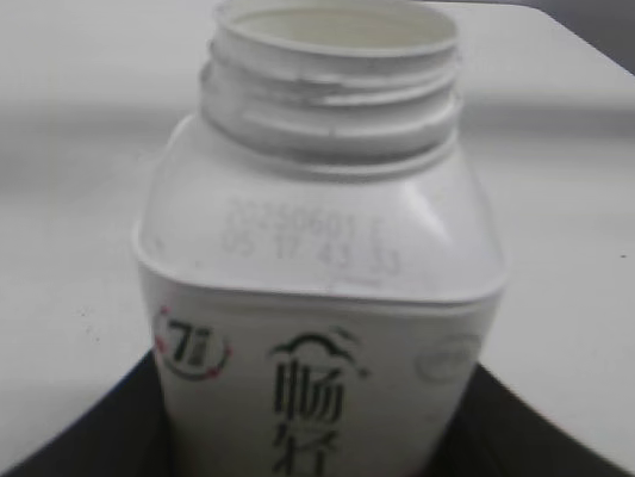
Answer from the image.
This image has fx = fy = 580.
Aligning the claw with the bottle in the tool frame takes 0.006 m to the right and 0.030 m up.
